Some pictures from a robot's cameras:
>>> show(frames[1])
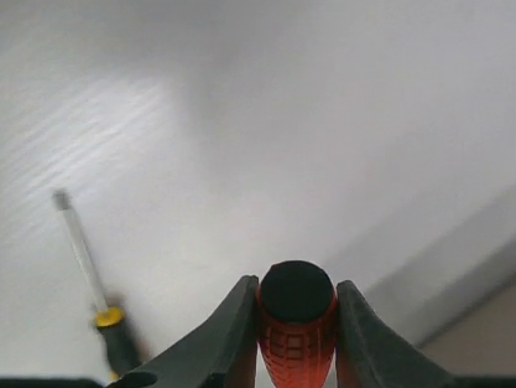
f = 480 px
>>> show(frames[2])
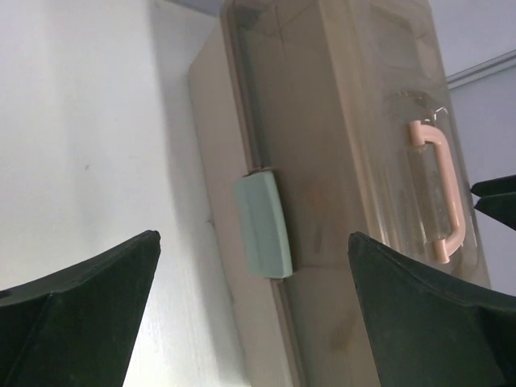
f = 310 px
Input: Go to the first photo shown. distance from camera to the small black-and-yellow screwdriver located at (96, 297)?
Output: 267 mm
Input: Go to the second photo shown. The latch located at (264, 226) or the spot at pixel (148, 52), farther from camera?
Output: The spot at pixel (148, 52)
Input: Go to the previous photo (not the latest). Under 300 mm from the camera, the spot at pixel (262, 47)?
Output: Yes
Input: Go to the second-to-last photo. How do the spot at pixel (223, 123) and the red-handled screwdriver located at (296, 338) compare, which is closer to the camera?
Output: The red-handled screwdriver located at (296, 338)
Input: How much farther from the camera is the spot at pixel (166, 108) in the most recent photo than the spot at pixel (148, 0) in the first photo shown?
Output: 152 mm
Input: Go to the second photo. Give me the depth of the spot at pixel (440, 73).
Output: 317 mm
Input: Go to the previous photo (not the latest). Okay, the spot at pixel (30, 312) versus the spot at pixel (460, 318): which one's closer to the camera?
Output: The spot at pixel (30, 312)
